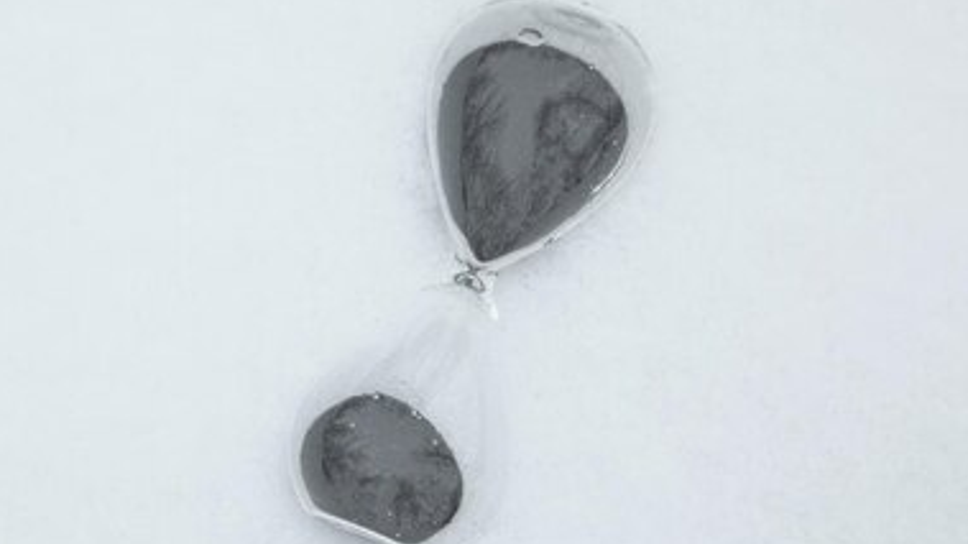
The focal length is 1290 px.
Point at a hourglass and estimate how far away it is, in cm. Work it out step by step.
Pixel: (499, 208)
Edges: (366, 535), (581, 3)
Apparent size = √((581 - 366)² + (535 - 3)²) = 574 px
Physical size ≈ 19.0 cm
Distance from the camera = focal length × physical size / apparent size = 1290 × 19.0 / 574 = 42.7 cm
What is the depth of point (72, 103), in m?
0.473
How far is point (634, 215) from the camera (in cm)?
44.4
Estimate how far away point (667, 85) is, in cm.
44.7
